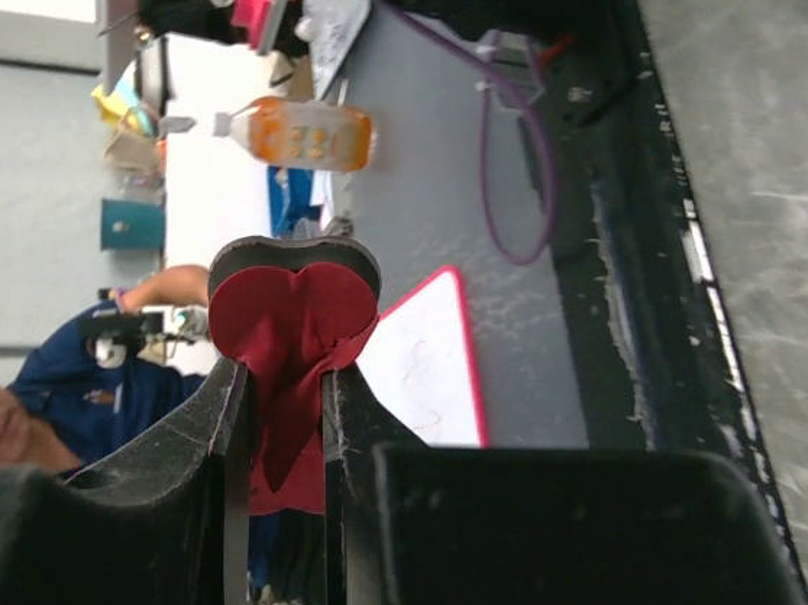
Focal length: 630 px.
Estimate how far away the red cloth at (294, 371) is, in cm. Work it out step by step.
Actual size ≈ 5.2 cm
Opposite edges: (292, 273), (298, 509)
Size in the image = √((298 - 292)² + (509 - 273)²) = 236 px
Distance from the camera = focal length × actual size / size in the image = 630 × 5.2 / 236 = 13.9 cm
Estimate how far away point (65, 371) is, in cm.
103.1
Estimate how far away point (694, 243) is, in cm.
35.0
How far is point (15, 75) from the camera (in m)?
2.959
